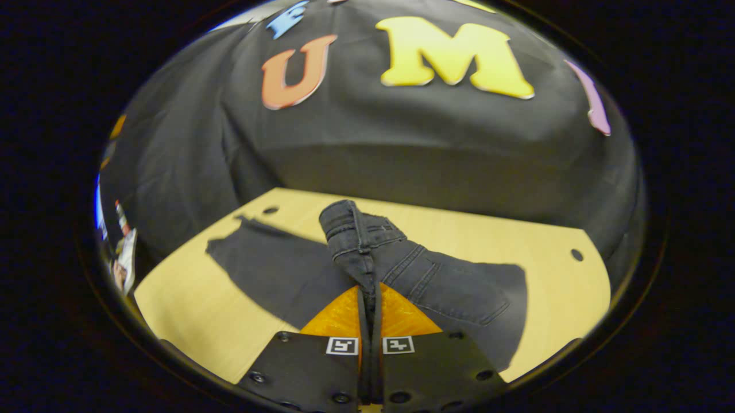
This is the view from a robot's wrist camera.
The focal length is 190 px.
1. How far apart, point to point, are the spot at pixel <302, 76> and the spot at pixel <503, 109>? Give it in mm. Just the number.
627
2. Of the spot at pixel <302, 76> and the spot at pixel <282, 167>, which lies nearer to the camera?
spot at pixel <302, 76>
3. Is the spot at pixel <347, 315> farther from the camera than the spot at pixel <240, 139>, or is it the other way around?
spot at pixel <240, 139>
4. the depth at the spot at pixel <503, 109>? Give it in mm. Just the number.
296
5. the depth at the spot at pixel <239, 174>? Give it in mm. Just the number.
642
